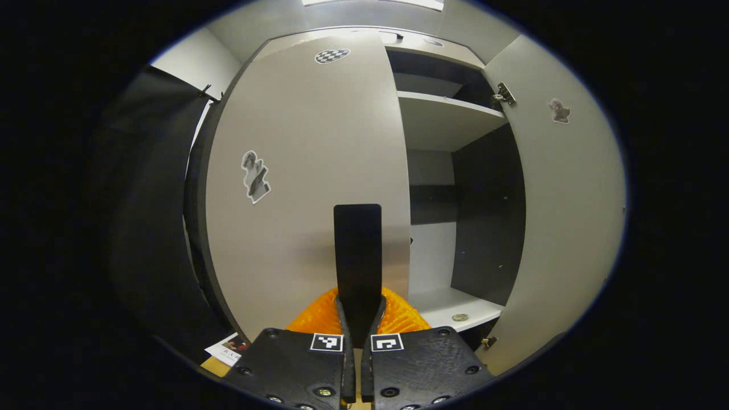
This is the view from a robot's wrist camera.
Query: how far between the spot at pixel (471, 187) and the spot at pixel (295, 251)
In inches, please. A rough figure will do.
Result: About 17 in.
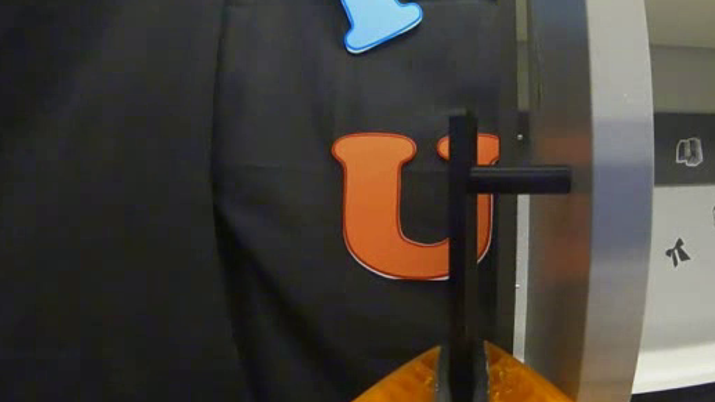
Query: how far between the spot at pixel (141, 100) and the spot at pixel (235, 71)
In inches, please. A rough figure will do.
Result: About 9 in.
